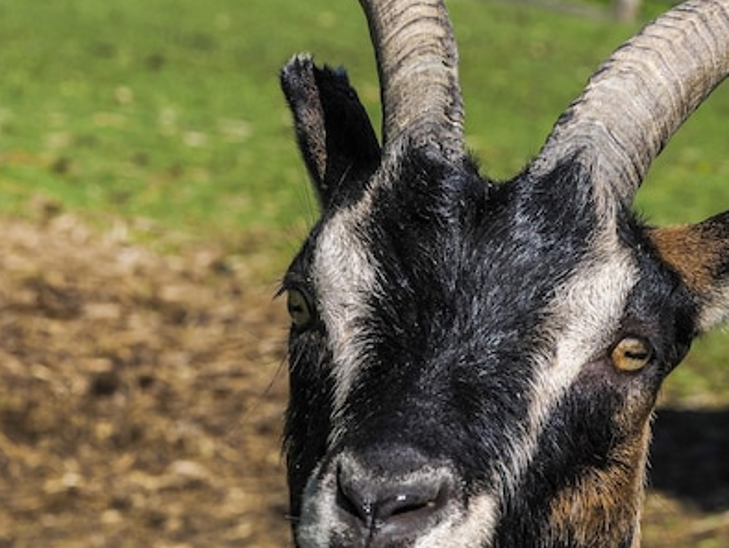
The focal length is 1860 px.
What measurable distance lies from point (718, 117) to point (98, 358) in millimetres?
7105

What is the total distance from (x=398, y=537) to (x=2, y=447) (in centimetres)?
530

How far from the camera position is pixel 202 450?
7.90 meters

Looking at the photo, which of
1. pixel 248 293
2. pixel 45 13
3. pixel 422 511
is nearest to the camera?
pixel 422 511

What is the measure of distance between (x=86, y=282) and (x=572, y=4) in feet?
34.7

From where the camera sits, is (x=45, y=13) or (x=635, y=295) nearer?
(x=635, y=295)

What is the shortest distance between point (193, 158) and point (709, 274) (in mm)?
8628

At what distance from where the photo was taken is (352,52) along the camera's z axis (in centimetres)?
1504

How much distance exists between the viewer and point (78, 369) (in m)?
8.39

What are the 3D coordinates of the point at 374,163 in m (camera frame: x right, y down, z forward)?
(0.02, -0.21, 3.49)

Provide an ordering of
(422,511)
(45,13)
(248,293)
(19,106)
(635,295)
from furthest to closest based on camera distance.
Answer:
(45,13) → (19,106) → (248,293) → (635,295) → (422,511)

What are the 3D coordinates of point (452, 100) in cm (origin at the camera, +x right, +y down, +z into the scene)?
(16, -32, 342)

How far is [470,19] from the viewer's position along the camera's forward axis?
17.6 meters

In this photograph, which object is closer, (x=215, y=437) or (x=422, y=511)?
(x=422, y=511)

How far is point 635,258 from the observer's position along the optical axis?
327 centimetres

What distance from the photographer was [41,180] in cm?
1086

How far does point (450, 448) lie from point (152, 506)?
4730mm

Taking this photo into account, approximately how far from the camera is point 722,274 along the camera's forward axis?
3.38 meters

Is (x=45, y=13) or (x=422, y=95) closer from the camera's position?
(x=422, y=95)

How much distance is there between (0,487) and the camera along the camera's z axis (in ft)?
24.6

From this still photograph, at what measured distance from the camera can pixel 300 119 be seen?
3642mm

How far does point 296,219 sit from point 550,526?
7.46m

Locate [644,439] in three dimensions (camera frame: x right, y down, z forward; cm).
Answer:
(51, 30, 337)
